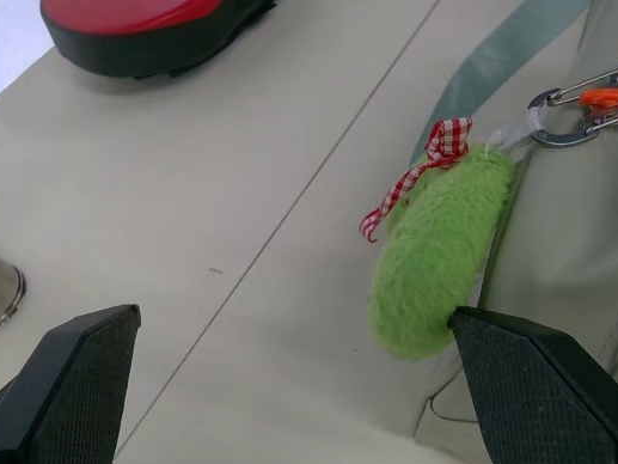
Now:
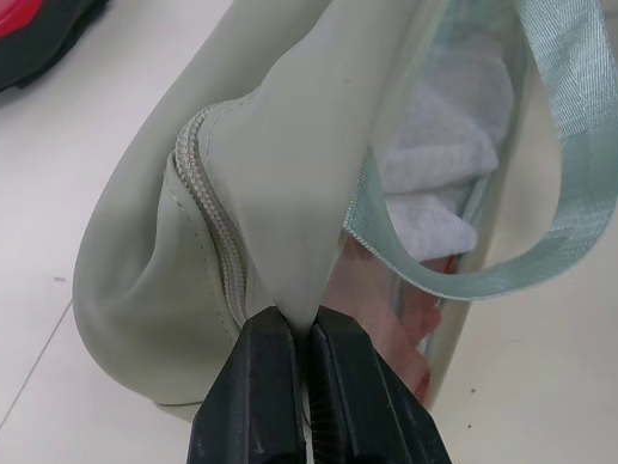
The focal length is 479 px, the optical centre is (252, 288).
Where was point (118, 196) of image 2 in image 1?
[597, 194]
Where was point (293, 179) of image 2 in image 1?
out of view
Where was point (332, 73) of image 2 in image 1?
out of view
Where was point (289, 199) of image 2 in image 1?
out of view
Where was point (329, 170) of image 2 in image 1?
out of view
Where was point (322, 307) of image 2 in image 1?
on the gripper
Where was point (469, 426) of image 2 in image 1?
out of view
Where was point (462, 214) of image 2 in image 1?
out of view
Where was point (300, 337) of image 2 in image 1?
on the gripper
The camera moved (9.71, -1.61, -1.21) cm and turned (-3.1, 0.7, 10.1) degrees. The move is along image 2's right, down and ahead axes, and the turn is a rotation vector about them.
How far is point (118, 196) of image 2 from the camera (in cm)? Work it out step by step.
Match in image 1: (597, 194)
Lens distortion: small
Without the rotation = (597, 194) rotated by (3.1, -0.7, -10.1) degrees = (569, 109)
Shift in x = 569 − 118 = 451 px
Pixels from centre = 569 − 252 = 317 px
Depth = (focal length × move right − pixels from centre × move ahead) ÷ shift = (479 × 9.71 − 317 × (-1.21)) ÷ 451 = (4651.09 − (-383.57)) ÷ 451 = 5034.66 ÷ 451 = 11.2 cm
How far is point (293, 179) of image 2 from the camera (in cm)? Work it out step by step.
Match in image 1: out of view, so can't triangulate
Estimated depth ≈ 8.8 cm
